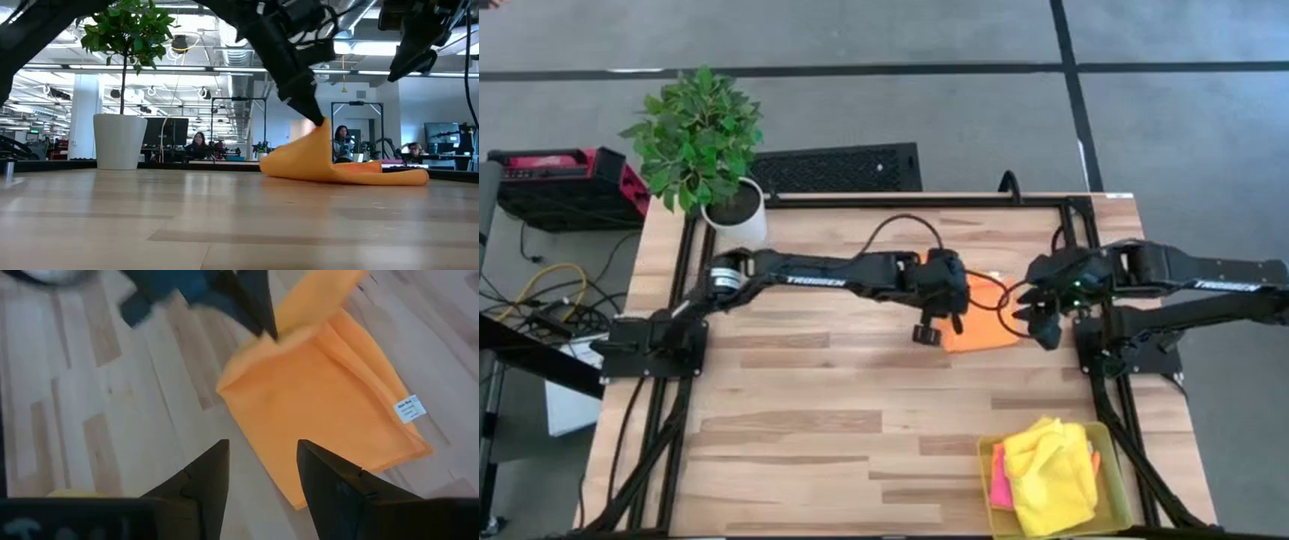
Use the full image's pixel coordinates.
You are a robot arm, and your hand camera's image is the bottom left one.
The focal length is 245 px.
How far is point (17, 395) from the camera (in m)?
0.40
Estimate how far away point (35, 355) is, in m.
0.42
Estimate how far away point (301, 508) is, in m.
0.26
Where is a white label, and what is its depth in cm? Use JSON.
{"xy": [408, 408], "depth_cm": 25.4}
